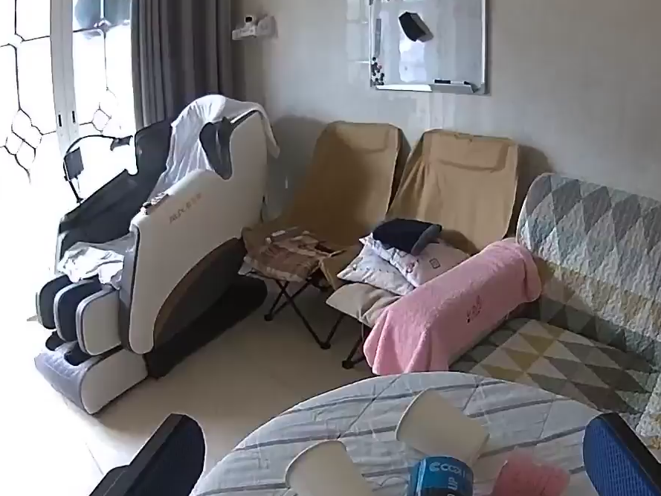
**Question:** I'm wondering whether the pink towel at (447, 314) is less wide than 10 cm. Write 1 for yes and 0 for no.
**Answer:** 0

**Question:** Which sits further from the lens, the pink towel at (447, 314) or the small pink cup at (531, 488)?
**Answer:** pink towel

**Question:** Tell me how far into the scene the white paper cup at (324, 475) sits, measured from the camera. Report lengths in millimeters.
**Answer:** 410

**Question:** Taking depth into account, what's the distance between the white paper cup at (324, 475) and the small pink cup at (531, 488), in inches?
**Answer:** 8

